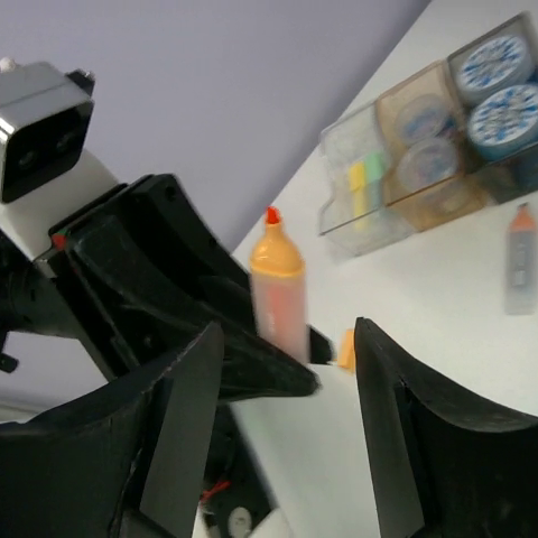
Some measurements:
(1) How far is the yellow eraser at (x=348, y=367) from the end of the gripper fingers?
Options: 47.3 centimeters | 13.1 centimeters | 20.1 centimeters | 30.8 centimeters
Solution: 30.8 centimeters
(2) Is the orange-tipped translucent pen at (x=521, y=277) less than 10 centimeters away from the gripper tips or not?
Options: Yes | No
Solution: No
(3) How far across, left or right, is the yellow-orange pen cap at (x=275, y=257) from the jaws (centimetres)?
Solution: 0.5 centimeters left
